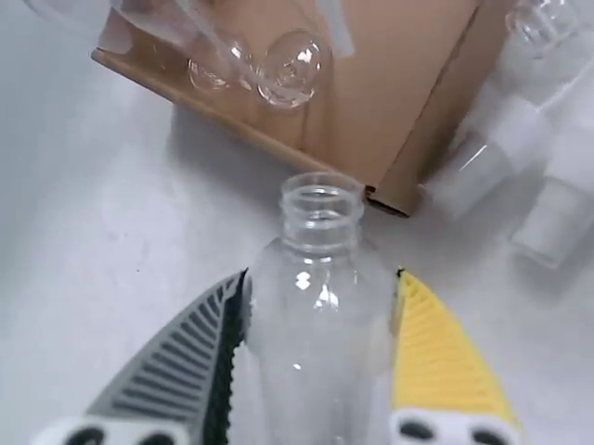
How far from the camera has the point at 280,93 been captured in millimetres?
211

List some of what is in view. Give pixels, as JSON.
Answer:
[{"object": "uncapped clear plastic bottle", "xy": [320, 209]}]

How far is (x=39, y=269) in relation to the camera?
1.009 feet

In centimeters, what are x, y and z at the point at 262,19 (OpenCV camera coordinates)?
(-1.9, -10.7, 22.1)

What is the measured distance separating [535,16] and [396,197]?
8.2 centimetres

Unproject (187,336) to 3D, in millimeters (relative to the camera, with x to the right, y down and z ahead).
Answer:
(-30, 31, 114)

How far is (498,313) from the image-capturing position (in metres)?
0.148

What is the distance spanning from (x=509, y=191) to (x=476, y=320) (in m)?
0.048

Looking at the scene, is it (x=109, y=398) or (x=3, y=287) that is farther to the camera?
(x=3, y=287)

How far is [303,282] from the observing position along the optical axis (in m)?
0.132

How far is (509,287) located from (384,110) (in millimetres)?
88

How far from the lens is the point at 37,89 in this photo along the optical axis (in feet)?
1.104

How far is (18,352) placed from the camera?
1.025 ft

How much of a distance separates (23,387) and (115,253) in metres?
0.138

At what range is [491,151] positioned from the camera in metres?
0.145

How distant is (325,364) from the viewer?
0.424ft

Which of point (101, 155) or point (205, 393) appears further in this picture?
point (101, 155)

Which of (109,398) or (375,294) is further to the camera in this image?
(375,294)
